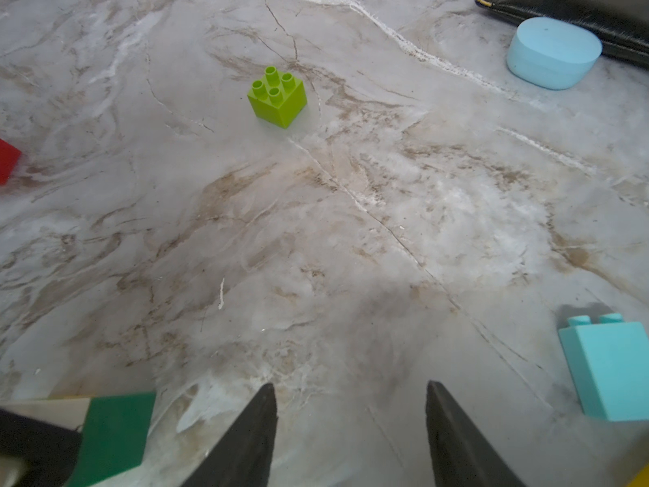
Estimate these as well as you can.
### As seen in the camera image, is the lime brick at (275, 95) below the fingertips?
No.

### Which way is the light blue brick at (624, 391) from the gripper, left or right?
Right.

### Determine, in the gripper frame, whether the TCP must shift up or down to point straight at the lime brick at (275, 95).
Up.

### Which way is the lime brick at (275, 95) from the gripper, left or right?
Left.

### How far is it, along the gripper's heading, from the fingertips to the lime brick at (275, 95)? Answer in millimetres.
~159 mm.

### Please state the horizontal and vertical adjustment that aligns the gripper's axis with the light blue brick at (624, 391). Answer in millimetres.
Right 123 mm, down 24 mm.

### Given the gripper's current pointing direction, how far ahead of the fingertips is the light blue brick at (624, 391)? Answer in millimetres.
~21 mm.

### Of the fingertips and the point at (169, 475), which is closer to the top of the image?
The fingertips.

